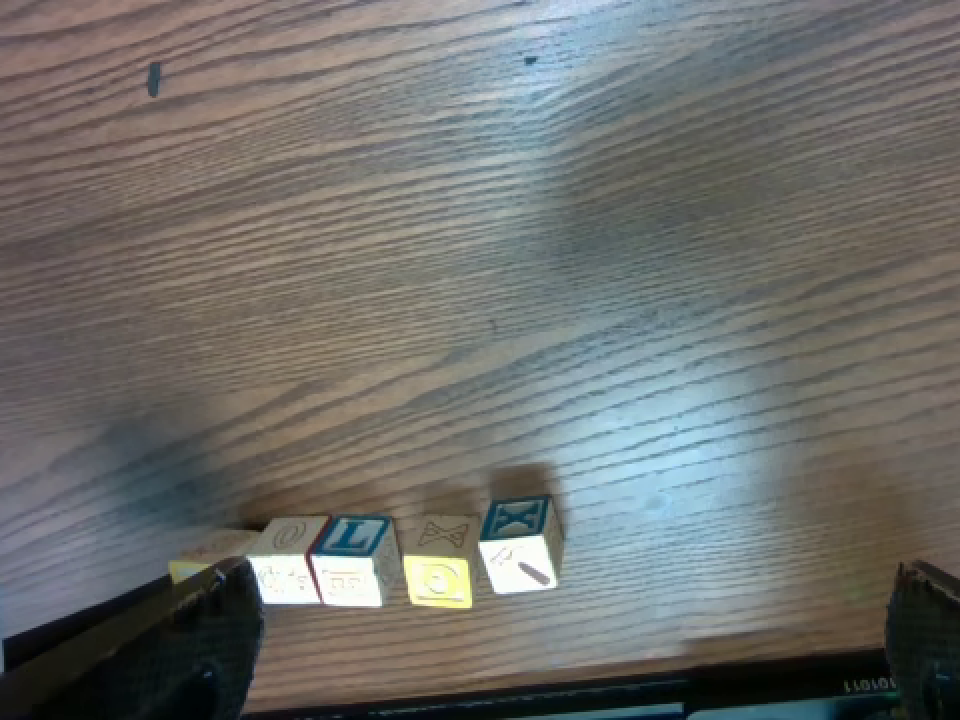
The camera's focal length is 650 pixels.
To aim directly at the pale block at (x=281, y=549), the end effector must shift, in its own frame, down.
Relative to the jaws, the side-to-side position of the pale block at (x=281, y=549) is 0.137 metres to the left.
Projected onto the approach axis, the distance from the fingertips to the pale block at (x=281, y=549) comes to 0.165 metres.
